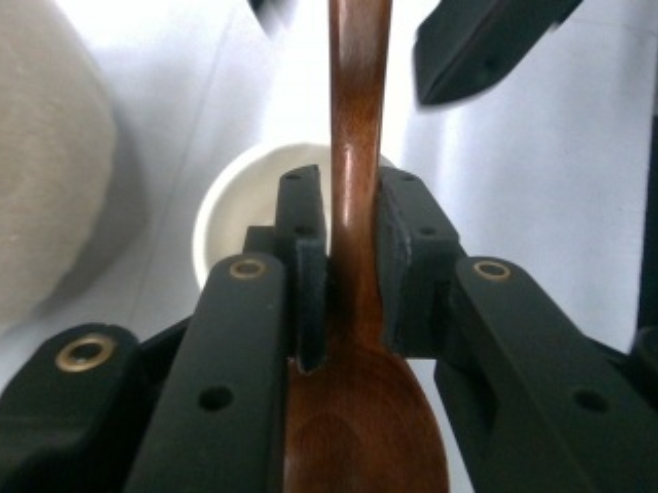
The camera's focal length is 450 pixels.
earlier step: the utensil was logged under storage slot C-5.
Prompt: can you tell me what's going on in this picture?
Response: a black gripper is holding a shiny wooden spoon above a pale surface, with a round white container behind it and a big beige rounded object off to the left.

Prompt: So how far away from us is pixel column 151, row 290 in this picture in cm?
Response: 18.8cm

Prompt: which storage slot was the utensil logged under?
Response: slot C-5

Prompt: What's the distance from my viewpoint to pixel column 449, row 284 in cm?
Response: 8.2cm

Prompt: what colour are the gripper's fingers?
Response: they're black.

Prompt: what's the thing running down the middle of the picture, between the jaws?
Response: it's a wooden spoon.

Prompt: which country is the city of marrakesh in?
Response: marrakesh is in morocco.

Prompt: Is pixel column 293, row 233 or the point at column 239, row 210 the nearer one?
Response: pixel column 293, row 233

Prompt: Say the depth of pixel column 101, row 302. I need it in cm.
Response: 18.7cm

